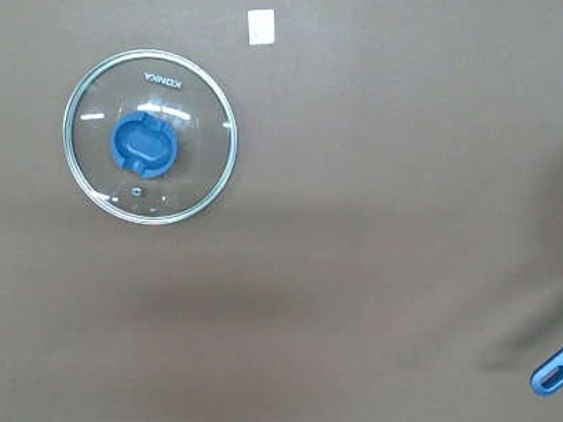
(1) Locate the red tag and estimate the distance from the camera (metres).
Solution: This image doesn't seem to have a red tag in it.
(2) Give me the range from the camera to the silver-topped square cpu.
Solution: I don't see any silver-topped square cpu in this image.
